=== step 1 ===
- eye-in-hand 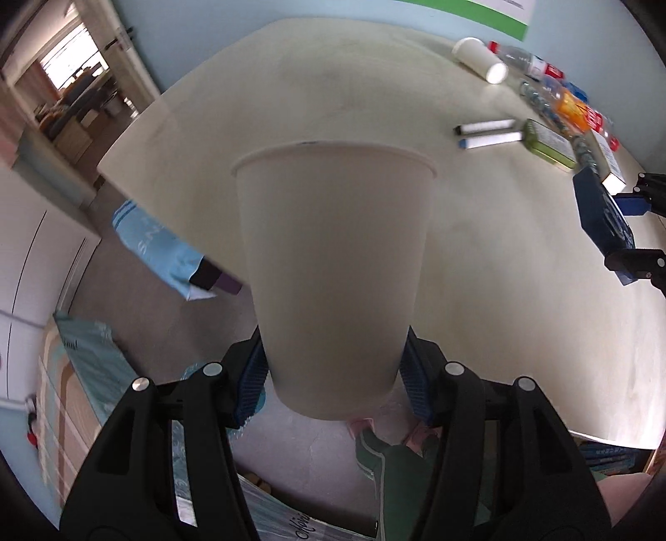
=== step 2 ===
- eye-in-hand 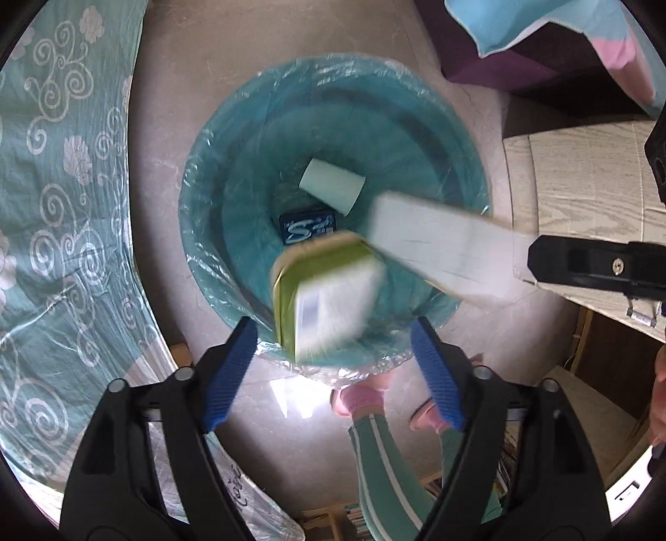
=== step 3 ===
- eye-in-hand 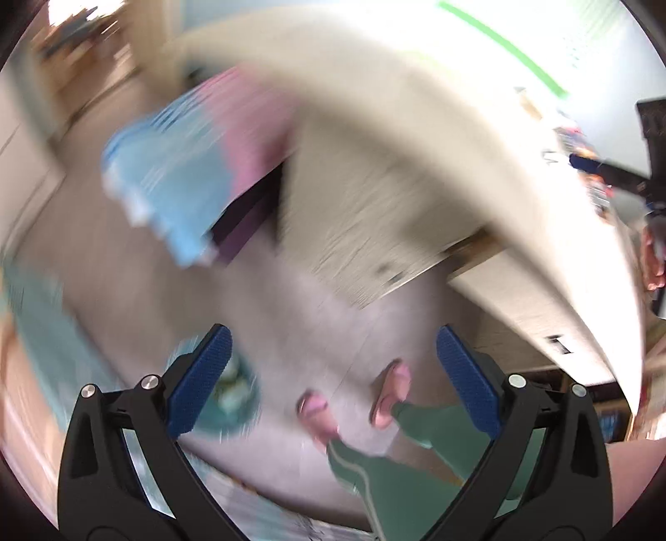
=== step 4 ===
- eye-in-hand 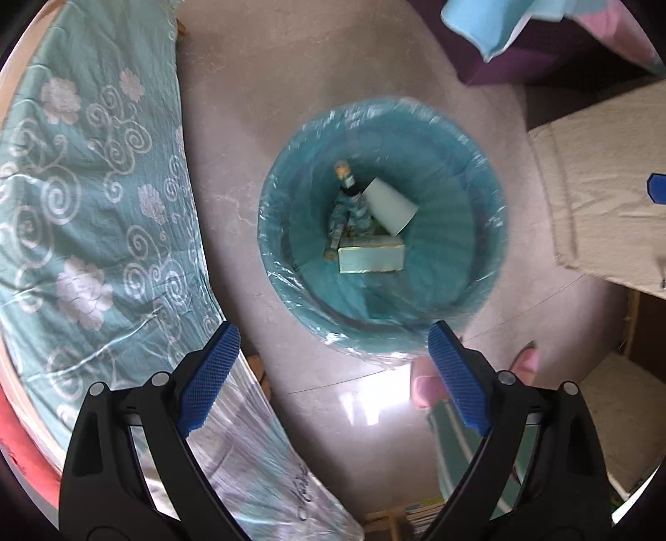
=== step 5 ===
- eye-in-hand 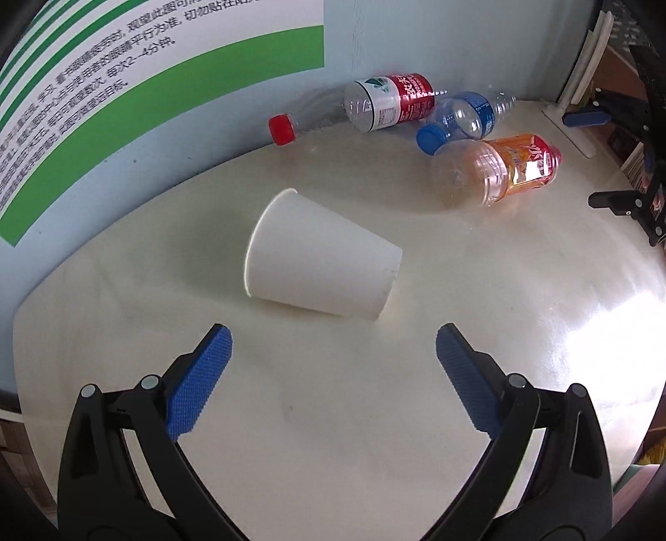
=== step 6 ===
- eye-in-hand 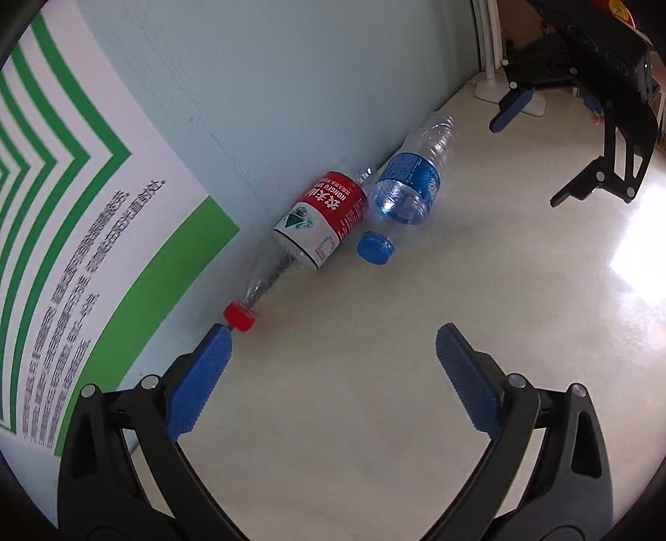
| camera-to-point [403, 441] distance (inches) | 6.4 |
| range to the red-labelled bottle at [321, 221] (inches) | 10.0 |
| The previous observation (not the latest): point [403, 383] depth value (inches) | 6.8 |
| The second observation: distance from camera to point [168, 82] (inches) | 12.6 |
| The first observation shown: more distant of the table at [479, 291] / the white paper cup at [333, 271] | table |
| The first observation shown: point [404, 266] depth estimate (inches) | 3.1 |
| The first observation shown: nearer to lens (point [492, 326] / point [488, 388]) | point [488, 388] |
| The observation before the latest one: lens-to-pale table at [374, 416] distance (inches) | 6.4 |
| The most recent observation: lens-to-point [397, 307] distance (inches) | 8.9 |
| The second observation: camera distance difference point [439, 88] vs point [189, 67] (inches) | 3.9 |
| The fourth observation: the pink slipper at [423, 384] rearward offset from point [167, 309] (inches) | 8.8 |
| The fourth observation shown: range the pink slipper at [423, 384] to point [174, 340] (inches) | 18.9 |
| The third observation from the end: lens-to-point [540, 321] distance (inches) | 20.4 |
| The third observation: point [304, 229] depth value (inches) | 25.4 |
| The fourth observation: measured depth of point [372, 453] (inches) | 22.8 |
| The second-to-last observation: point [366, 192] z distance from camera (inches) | 9.7 |
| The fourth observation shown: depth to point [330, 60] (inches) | 16.8 |
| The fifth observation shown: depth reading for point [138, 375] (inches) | 6.4 |
